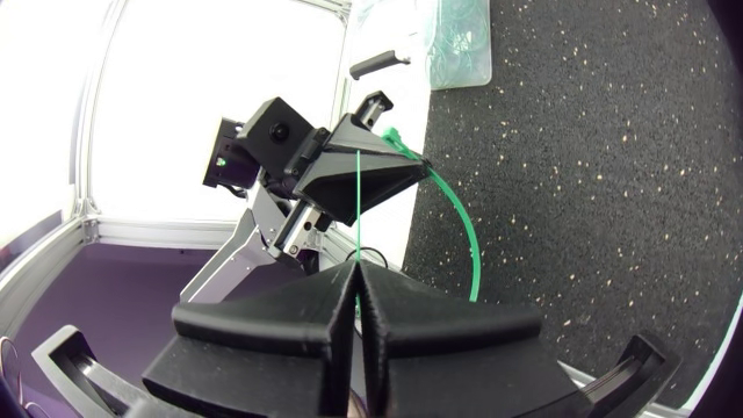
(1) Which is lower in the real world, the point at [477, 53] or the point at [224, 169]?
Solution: point at [477, 53]
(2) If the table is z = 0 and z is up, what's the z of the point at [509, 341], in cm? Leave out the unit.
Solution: 30.0
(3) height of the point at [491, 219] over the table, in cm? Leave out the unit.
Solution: 0.0
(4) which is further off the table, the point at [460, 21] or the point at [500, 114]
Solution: point at [460, 21]
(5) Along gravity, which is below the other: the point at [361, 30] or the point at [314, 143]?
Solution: point at [361, 30]
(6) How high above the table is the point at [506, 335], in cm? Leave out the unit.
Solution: 30.2
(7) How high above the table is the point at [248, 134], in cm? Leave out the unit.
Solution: 32.5
